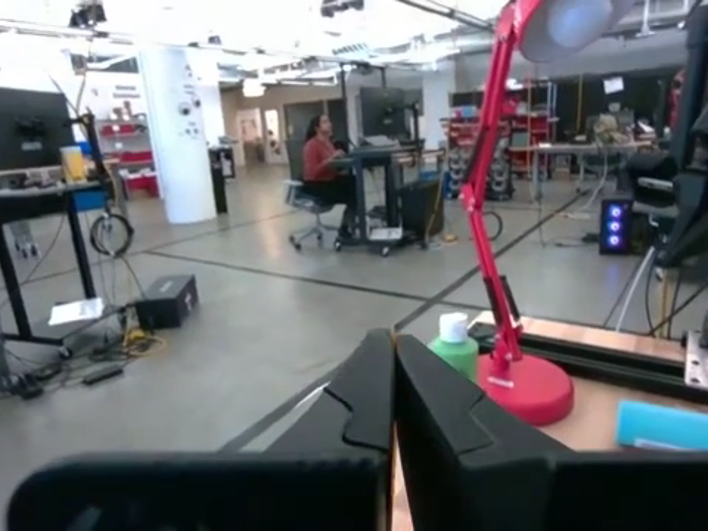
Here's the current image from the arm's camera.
How far is the spot at (x=518, y=137) away from the spot at (x=571, y=143)?
1. 44 cm 2. 64 cm
-> 2. 64 cm
How far is the spot at (x=61, y=350) away from the spot at (x=609, y=254)?
1. 270 cm 2. 181 cm 3. 604 cm 4. 404 cm
-> 4. 404 cm
How far is the spot at (x=307, y=30) away from the spot at (x=214, y=174)?
1. 113 cm 2. 204 cm 3. 370 cm 4. 62 cm
-> 2. 204 cm
Work out how far the spot at (x=609, y=254) is from the camera's viewpoint.
1. 804 cm 2. 565 cm 3. 397 cm
-> 3. 397 cm
What's the camera depth reading for the spot at (x=61, y=350)?
1. 266 cm 2. 1142 cm 3. 128 cm 4. 551 cm
-> 1. 266 cm
